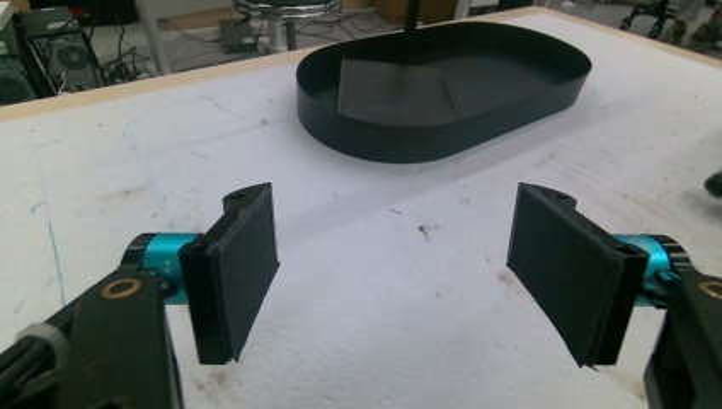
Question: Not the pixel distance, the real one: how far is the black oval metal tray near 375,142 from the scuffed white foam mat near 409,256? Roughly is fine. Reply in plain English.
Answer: Roughly 9 centimetres.

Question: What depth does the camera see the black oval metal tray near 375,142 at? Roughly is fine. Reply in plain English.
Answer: Its depth is about 25 centimetres.

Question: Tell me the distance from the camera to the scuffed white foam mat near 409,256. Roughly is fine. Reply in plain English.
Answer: About 20 centimetres.

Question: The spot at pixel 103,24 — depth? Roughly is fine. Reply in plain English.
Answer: Close to 204 centimetres.

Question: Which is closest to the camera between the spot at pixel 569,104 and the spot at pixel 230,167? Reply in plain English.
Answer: The closer one is the spot at pixel 230,167.

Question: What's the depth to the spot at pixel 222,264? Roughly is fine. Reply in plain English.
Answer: Its depth is about 7 centimetres.

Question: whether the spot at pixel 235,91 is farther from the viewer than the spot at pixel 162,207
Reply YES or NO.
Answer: YES

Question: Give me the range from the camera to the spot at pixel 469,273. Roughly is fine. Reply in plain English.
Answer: 19 centimetres.

